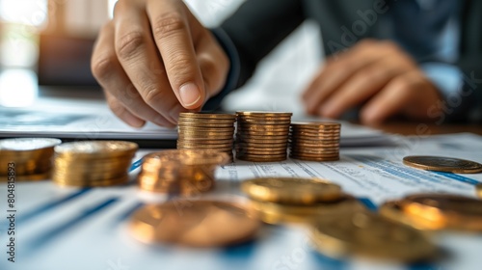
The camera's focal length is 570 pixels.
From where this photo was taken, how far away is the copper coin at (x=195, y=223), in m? 0.117 metres
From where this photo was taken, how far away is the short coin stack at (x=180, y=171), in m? 0.141 metres
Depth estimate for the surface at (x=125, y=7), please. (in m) 0.205 metres
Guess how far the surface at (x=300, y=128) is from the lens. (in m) 0.186 metres
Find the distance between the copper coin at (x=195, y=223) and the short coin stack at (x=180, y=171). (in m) 0.026 metres
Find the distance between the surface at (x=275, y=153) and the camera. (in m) 0.182 metres
